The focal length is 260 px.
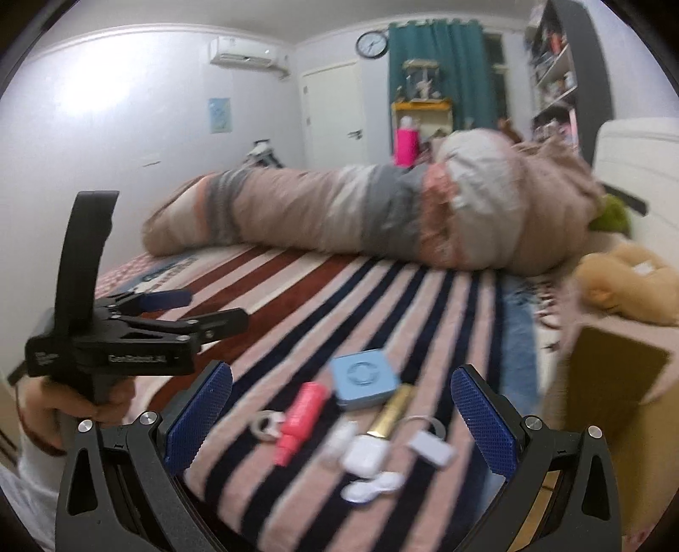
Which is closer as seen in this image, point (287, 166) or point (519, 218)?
point (519, 218)

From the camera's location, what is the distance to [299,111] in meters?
2.940

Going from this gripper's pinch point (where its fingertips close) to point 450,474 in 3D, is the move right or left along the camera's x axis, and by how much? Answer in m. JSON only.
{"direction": "right", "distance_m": 0.122}

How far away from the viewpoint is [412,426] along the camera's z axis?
0.280m

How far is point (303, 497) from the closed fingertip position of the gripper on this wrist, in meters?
0.201

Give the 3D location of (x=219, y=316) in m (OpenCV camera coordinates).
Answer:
(-0.077, 0.017, 0.155)

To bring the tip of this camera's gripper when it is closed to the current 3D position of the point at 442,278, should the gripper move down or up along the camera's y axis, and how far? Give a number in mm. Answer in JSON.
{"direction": "up", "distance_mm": 64}

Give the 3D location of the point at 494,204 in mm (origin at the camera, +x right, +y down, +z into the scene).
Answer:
(326, -179, 455)

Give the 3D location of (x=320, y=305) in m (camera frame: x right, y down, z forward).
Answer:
(-0.036, 0.032, 0.532)

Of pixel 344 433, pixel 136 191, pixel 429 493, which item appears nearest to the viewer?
pixel 429 493

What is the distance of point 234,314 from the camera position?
0.164 metres

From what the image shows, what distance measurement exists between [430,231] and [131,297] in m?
0.590

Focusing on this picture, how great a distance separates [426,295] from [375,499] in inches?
16.48

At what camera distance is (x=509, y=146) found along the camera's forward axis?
0.429 meters

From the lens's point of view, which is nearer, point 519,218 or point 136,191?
point 519,218

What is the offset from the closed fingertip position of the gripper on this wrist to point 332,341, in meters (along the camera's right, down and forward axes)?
(-0.012, 0.049, 0.302)

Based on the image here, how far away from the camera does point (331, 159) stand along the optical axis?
314.8cm

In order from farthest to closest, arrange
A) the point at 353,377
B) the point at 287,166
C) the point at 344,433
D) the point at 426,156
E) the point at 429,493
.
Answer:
the point at 287,166
the point at 426,156
the point at 353,377
the point at 344,433
the point at 429,493

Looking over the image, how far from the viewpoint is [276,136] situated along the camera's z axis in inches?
108.30

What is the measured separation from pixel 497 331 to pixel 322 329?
321 mm

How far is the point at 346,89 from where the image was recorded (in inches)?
100.45

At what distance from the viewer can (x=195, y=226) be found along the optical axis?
0.783 m

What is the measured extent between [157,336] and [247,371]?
0.948 ft

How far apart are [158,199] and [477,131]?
7.726 feet

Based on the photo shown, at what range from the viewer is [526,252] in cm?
49.7

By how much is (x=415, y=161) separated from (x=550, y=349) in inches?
97.47

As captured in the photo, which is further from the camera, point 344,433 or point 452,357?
point 452,357
